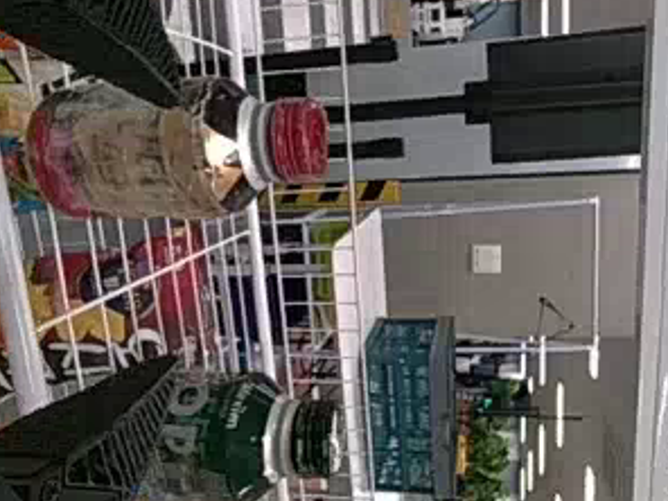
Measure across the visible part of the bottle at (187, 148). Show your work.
Actual size ≈ 13.2 cm
Opposite edges: (28, 148), (326, 148)
Apparent size = 326 - 28 = 298 px
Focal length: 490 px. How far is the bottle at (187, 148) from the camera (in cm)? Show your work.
Depth = focal length * actual size / apparent size = 490 * 13.2 / 298 = 21.7 cm
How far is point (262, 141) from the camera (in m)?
0.211
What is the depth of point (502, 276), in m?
2.067
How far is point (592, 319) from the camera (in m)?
1.976
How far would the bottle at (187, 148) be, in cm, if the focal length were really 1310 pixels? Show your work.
Depth = focal length * actual size / apparent size = 1310 * 13.2 / 298 = 58.0 cm
